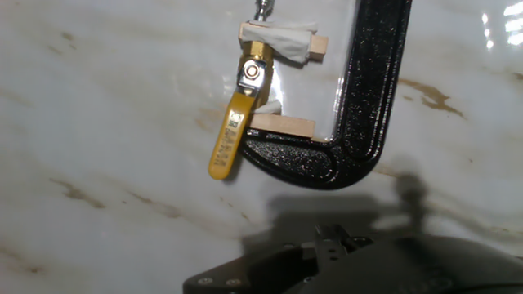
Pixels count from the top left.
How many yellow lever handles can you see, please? There is one yellow lever handle.
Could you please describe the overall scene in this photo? A brass valve with a yellow lever handle is held in a black C-clamp, with pieces of light wood and some white material at the clamping points. They are on a pale, glossy, marble-patterned surface with brown veins. A dark gripper is visible at the bottom edge of the photo, casting a shadow on the surface.
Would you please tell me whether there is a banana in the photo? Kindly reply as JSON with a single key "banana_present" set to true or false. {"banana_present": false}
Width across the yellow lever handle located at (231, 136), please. approx. 0.016 m
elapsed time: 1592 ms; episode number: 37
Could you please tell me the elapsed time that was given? The elapsed time given is 1592 ms.
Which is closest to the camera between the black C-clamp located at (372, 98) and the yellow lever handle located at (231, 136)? the yellow lever handle
